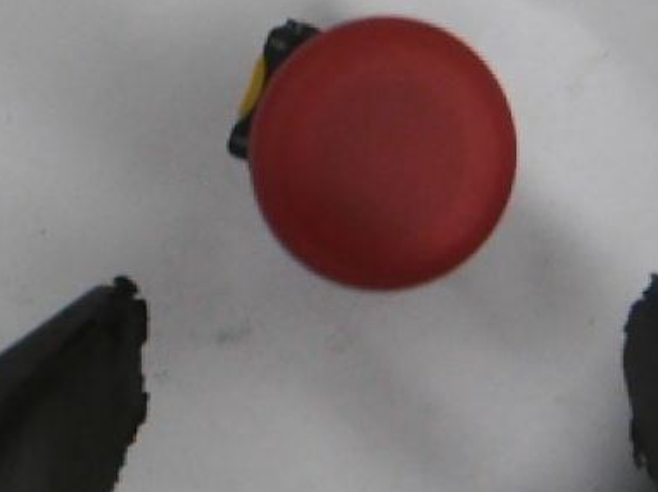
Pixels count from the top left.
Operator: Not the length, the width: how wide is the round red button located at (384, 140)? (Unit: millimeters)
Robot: That'd be about 38 millimeters.
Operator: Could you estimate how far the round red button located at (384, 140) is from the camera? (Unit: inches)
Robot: I'd say 4.6 inches.
